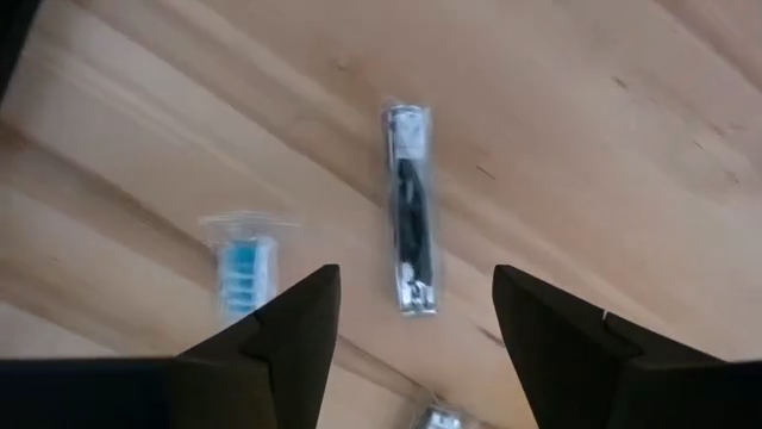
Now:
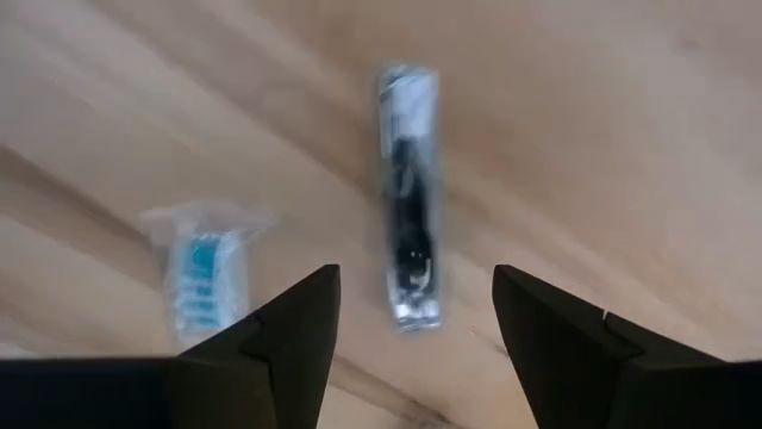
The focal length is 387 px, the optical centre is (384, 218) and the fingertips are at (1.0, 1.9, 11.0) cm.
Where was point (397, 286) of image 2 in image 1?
[400, 277]
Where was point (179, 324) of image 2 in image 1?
[224, 310]
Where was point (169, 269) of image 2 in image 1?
[218, 265]
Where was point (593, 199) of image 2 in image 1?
[562, 208]
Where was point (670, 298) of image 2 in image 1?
[632, 291]
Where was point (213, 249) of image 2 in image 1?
[254, 248]
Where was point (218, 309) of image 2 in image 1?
[257, 297]
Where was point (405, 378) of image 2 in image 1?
[406, 360]
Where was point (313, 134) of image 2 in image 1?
[335, 156]
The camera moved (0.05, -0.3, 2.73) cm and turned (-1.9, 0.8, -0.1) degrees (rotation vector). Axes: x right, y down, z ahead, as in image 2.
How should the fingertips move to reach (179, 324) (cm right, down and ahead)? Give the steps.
Same point in image 1: (224, 310)
Lens distortion: small
Without the rotation = (224, 310) rotated by (1.9, -0.8, 0.1) degrees = (219, 297)
Disparity in x = 219 - 179 = 40 px
Pixels from centre = 219 - 384 = -165 px
Depth = (focal length * move right - pixels from centre * move ahead) / disparity = (387 * 0.05 - (-165) * 2.73) / 40 = (19.35 - (-450.45)) / 40 = 469.8 / 40 = 11.7 cm
Right of the camera = (x - centre x) * depth / focal length = (179 - 384) * 11.7 / 387 = -6.2 cm
Down from the camera = (y - centre y) * depth / focal length = (324 - 218) * 11.7 / 387 = 3.2 cm
Offset = (right, down, depth) - fingertips = (-6.2, 3.2, 11.7) - (1.0, 1.9, 11.0) = (-7.2, 1.3, 0.7) cm
Would the fingertips close on that exact spot? no
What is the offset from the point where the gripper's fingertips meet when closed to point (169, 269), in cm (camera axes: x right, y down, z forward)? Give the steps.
Same point in image 1: (218, 265)
Lens distortion: small
Without the rotation = (218, 265) rotated by (1.9, -0.8, 0.1) degrees = (212, 252)
Disparity in x = 212 - 169 = 43 px
Pixels from centre = 212 - 384 = -172 px
Depth = (focal length * move right - pixels from centre * move ahead) / disparity = (387 * 0.05 - (-172) * 2.73) / 43 = (19.35 - (-469.56)) / 43 = 488.91 / 43 = 11.4 cm
Right of the camera = (x - centre x) * depth / focal length = (169 - 384) * 11.4 / 387 = -6.3 cm
Down from the camera = (y - centre y) * depth / focal length = (269 - 218) * 11.4 / 387 = 1.5 cm
Offset = (right, down, depth) - fingertips = (-6.3, 1.5, 11.4) - (1.0, 1.9, 11.0) = (-7.3, -0.4, 0.4) cm
Would the fingertips close on that exact spot? no
